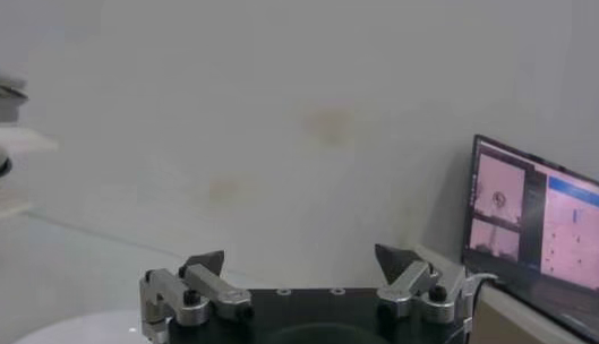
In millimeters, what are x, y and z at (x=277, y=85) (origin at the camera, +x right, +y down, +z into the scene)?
(-42, -165, 709)

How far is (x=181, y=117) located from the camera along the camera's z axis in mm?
676

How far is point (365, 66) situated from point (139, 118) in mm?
440

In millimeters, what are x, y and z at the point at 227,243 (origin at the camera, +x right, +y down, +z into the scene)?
(-141, 139, 717)

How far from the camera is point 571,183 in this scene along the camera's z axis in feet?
2.647

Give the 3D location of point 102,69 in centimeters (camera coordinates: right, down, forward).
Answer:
(-34.6, -18.0, 63.6)

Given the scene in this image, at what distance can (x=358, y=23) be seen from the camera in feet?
2.394

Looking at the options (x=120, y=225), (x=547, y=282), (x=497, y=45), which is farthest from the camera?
(x=497, y=45)

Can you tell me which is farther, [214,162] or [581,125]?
[581,125]

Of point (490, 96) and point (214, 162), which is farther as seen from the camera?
point (490, 96)

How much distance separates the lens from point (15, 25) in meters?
0.596

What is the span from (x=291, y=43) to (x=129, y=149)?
359 mm

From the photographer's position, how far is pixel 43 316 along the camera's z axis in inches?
15.40

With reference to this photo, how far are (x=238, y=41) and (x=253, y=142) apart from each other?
0.618 feet

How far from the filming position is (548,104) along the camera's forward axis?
832 millimetres

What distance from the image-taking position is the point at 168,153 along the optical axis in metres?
0.677

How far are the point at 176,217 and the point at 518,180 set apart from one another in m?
0.678

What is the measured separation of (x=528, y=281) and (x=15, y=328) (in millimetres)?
793

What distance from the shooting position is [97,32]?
0.628 m

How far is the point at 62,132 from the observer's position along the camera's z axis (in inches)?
24.90

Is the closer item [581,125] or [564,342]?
[564,342]

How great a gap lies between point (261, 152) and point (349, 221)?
22.8 centimetres

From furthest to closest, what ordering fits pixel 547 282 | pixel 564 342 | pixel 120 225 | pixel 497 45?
pixel 497 45, pixel 547 282, pixel 120 225, pixel 564 342
